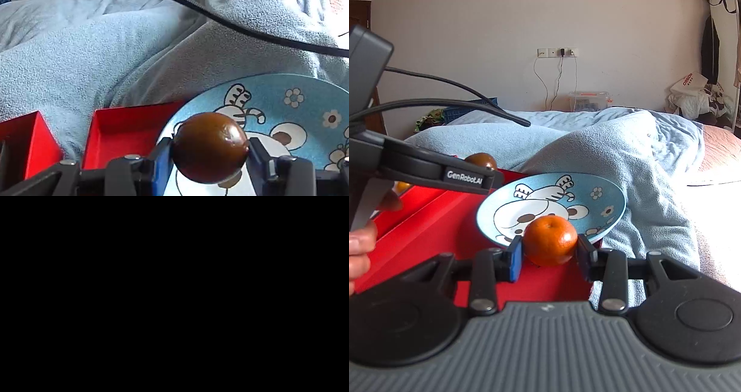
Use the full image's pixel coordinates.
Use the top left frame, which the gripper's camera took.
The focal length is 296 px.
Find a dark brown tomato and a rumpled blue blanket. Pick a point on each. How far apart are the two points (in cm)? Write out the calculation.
Dark brown tomato: pixel (208, 146), depth ≈ 13.2 cm
Rumpled blue blanket: pixel (85, 41), depth ≈ 40.8 cm
Gap in the image plane ≈ 20.2 cm
Depth gap = 40.8 - 13.2 = 27.6 cm
Straight-line distance = √(gap in the image plane² + depth gap²) = √(20.2² + 27.6²) = 34.2 cm
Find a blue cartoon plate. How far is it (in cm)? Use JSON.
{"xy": [340, 112], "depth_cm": 27.2}
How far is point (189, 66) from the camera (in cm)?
32.9
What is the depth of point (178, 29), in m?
0.575
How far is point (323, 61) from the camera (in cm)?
35.2
